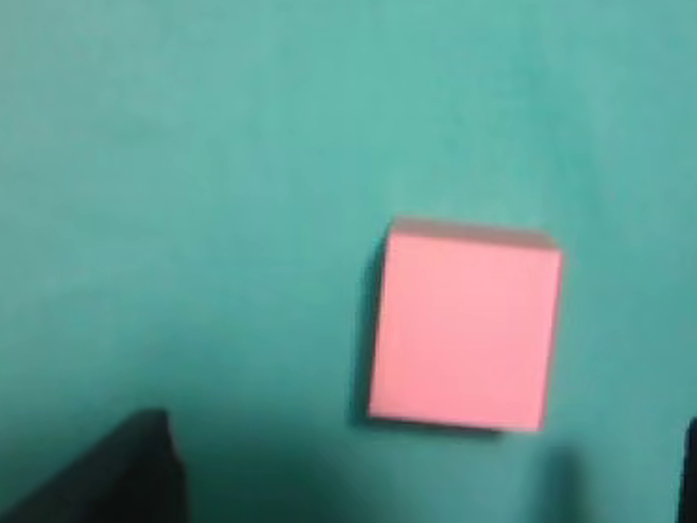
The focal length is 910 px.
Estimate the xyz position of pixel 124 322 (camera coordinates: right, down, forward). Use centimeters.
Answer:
(-4.4, 1.2, 19.0)

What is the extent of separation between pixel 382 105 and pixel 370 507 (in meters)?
0.08

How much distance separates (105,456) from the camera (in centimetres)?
10.4

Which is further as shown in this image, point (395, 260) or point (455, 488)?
point (455, 488)

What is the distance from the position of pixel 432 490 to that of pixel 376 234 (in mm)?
53

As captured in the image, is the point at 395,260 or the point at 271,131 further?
the point at 271,131

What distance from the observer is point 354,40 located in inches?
7.03

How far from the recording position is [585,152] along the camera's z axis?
0.580 feet

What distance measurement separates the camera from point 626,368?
7.15 inches

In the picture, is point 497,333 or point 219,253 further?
point 219,253

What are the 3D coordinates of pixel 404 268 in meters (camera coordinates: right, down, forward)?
(0.009, 0.001, 0.155)

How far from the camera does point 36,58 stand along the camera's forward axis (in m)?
0.18

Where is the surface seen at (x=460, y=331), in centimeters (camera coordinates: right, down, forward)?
(1.9, 1.2, 15.5)

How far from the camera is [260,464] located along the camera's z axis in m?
0.19

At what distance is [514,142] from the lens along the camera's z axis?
0.584ft

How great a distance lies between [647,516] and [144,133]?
12.7cm

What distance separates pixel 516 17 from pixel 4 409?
129mm

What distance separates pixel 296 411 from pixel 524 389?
5.3 centimetres

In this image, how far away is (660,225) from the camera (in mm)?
177

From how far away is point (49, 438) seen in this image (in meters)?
0.20

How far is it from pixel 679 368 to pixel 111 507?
12.2 centimetres
